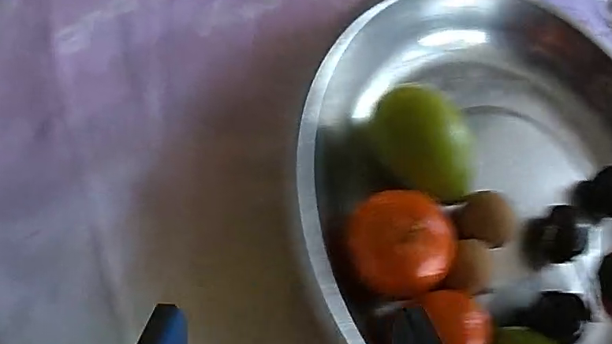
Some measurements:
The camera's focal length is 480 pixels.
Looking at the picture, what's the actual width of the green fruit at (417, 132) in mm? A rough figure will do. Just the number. 52
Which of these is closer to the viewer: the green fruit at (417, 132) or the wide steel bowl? green fruit
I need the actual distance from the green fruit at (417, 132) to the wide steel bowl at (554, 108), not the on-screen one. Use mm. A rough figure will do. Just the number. 121
